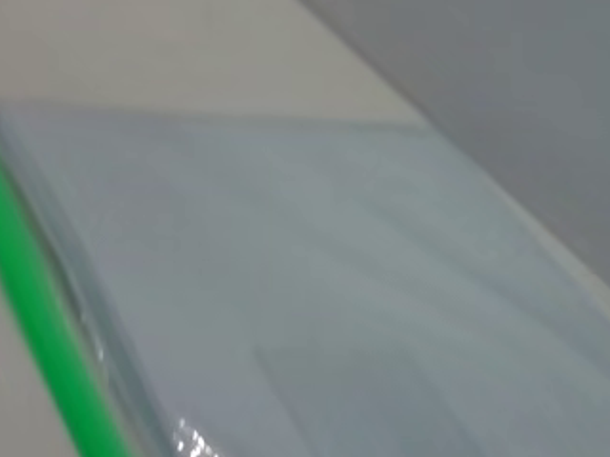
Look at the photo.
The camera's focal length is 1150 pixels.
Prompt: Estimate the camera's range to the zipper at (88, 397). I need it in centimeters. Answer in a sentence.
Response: The estimated depth of the zipper at (88, 397) from the camera is 27.0cm.

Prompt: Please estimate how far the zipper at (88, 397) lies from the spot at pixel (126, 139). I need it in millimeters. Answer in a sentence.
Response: The 3D distance between the zipper at (88, 397) and the spot at pixel (126, 139) comes to 113mm.

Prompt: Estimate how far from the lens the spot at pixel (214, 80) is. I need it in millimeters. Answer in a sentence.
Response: In camera coordinates, the spot at pixel (214, 80) has a depth of 419mm.

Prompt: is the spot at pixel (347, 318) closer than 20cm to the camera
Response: No

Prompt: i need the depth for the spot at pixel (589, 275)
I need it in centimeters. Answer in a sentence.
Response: The distance from the camera to the spot at pixel (589, 275) is 45.8cm.

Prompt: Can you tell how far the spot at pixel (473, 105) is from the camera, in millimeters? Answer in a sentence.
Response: The estimated depth of the spot at pixel (473, 105) from the camera is 496mm.

